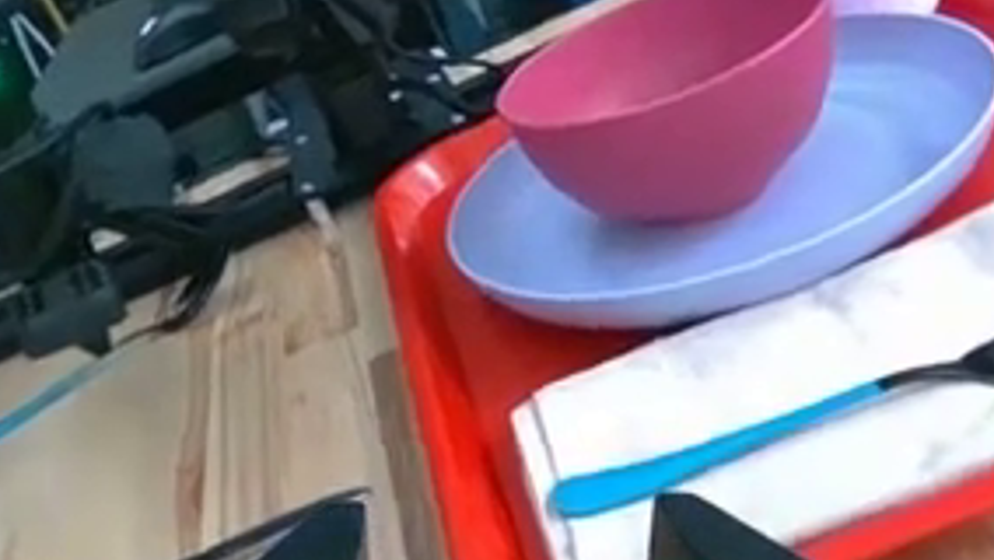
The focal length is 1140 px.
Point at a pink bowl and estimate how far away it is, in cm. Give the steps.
Location: (698, 148)
Edges: (529, 156), (831, 56)
Size in pixels = √((831 - 529)² + (156 - 56)²) = 318 px
True size ≈ 12.7 cm
Distance from the camera = focal length × true size / size in pixels = 1140 × 12.7 / 318 = 45.5 cm
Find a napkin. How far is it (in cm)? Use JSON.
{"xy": [953, 288], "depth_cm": 39.5}
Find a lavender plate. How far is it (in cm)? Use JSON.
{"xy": [908, 47], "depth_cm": 52.6}
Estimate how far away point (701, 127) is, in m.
0.45
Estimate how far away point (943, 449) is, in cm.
33.5
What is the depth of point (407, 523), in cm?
43.7
